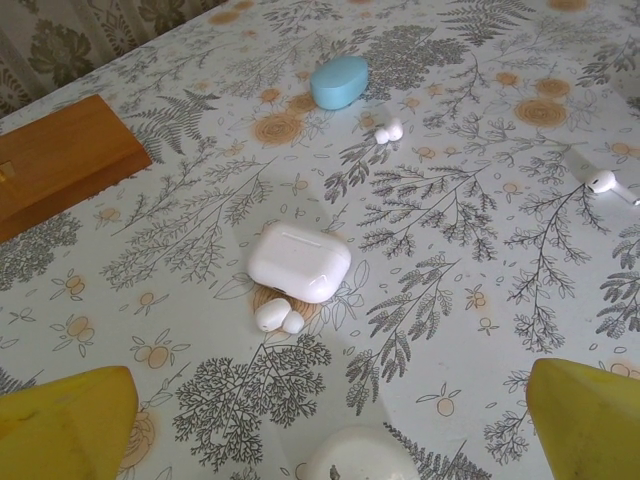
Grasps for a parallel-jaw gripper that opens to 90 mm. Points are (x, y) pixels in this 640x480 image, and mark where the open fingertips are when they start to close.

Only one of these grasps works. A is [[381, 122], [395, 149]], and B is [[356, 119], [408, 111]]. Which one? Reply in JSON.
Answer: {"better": "A", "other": "misses"}

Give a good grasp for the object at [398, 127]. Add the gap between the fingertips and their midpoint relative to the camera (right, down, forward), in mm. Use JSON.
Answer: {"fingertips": [[362, 140], [414, 132]], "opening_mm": 42, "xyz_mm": [53, -84, 314]}

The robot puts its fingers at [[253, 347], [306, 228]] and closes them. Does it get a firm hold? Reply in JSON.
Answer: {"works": true}

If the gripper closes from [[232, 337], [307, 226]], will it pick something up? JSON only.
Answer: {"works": true}

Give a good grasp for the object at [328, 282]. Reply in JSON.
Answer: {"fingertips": [[243, 299], [351, 240]]}

